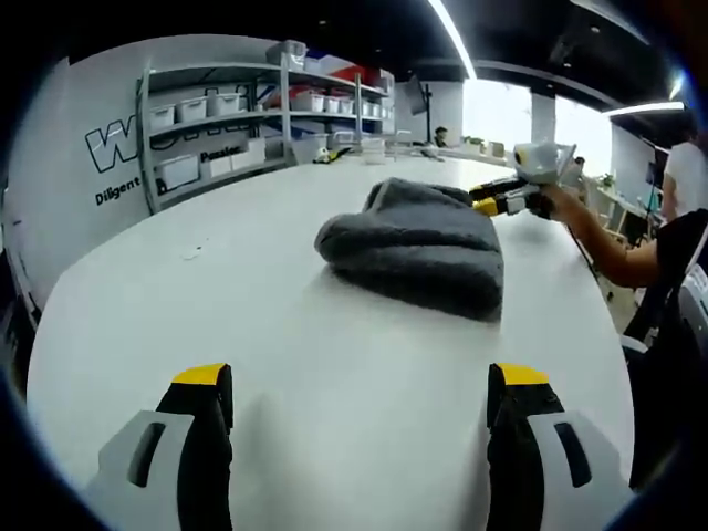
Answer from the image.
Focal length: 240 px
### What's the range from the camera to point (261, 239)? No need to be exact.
343 millimetres.

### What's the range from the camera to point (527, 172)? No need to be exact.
285 millimetres.

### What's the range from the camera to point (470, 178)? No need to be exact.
819 millimetres.

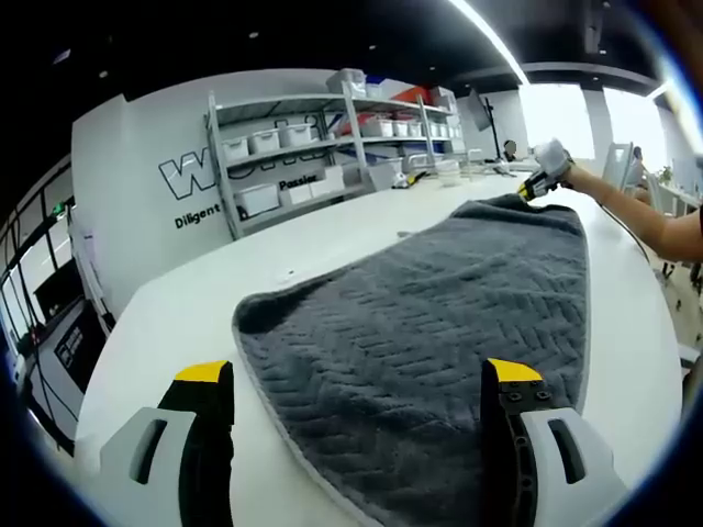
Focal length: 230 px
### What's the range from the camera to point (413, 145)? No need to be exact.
3850 millimetres.

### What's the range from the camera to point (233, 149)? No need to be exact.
1758 millimetres.

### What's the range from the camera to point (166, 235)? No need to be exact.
1808 millimetres.

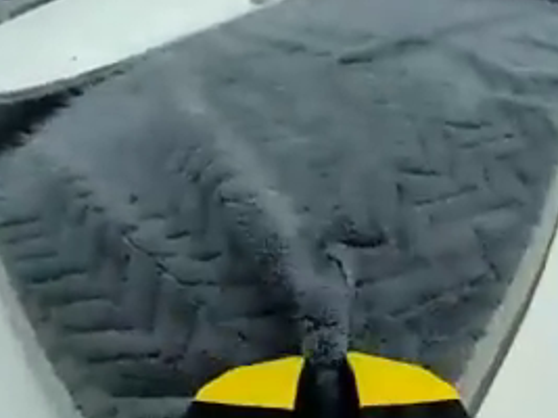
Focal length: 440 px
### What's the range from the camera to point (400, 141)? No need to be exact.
196 millimetres.

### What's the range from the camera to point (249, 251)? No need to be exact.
156 millimetres.

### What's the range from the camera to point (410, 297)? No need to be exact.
136 millimetres.

